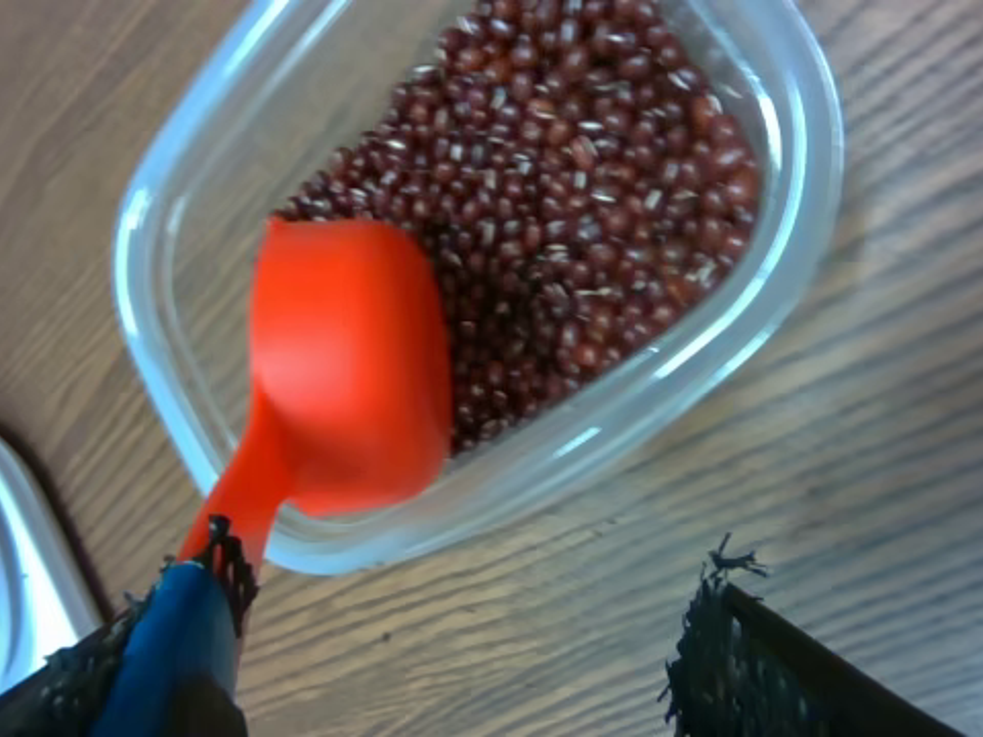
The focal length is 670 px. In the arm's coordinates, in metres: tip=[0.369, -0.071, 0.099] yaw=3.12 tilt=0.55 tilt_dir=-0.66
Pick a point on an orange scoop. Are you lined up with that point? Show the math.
Orange scoop: pixel (345, 369)
Going straight down, the gripper lands at: (634, 452)
Gap right in the image ≈ -0.037 m
Gap up in the image ≈ 0.029 m
Image right, in the arm's axes = (cos(yaw), sin(yaw)) = (cos(3.12), sin(3.12)) = (-1.000, 0.022)
Image up, in the arm's axes = (-sin(yaw), cos(yaw)) = (-0.022, -1.000)
Move = gap right × image right + gap up × image up = -0.037 × (-1.000, 0.022) + 0.029 × (-0.022, -1.000) = (0.036, -0.030) m
New position = tip + move = (0.369, -0.071) + (0.036, -0.030) = (0.405, -0.101) m
Distance to move = √(0.036² + (-0.030)²) = 0.047 m
Lined up (within 0.02 m)? 0.047 ≥ 0.02, so no
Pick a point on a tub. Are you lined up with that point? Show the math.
Tub: pixel (142, 244)
Going straight down, the gripper lands at: (634, 452)
Gap right in the image ≈ -0.110 m
Gap up in the image ≈ 0.056 m
Image right, in the arm's axes = (cos(yaw), sin(yaw)) = (cos(3.12), sin(3.12)) = (-1.000, 0.022)
Image up, in the arm's axes = (-sin(yaw), cos(yaw)) = (-0.022, -1.000)
Move = gap right × image right + gap up × image up = -0.110 × (-1.000, 0.022) + 0.056 × (-0.022, -1.000) = (0.109, -0.058) m
New position = tip + move = (0.369, -0.071) + (0.109, -0.058) = (0.478, -0.129) m
Distance to move = √(0.109² + (-0.058)²) = 0.123 m
Lined up (within 0.02 m)? 0.123 ≥ 0.02, so no
